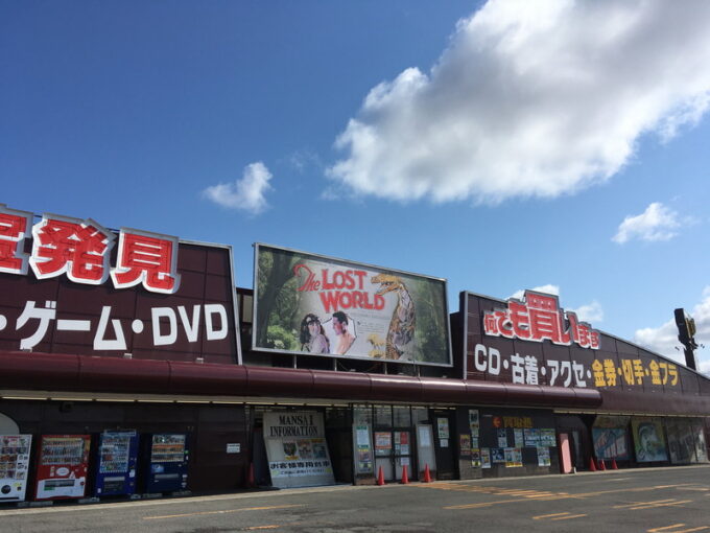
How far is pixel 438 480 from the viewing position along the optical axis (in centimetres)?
2394

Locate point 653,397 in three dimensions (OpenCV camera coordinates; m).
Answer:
(17.23, 7.57, 32.25)

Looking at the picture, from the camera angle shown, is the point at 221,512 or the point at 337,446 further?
the point at 337,446

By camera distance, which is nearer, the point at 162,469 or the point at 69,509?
the point at 69,509

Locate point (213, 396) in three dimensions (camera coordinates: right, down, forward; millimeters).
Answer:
(-4694, 4313, 18516)

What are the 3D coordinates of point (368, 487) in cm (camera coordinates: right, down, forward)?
(49, 827, 2091)

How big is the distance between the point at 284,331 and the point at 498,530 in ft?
40.9

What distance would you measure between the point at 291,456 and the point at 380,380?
4.61 m

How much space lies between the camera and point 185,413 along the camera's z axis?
64.1 feet

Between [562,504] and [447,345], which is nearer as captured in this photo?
[562,504]

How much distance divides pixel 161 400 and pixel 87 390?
3.22m

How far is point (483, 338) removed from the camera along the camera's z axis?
28016 millimetres

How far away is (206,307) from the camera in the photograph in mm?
20312

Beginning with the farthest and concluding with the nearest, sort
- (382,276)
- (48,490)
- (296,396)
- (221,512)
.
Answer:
(382,276)
(296,396)
(48,490)
(221,512)

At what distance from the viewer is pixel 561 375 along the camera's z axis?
103 feet

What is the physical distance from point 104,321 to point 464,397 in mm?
14485

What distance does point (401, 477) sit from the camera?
2306cm

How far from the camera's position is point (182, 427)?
761 inches

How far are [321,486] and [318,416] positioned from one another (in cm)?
287

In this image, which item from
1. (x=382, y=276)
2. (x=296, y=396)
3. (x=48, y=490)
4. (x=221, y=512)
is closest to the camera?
(x=221, y=512)

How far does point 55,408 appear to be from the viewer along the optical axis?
1750cm

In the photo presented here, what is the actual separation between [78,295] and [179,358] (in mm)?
3849

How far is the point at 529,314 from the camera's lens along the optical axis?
3119cm
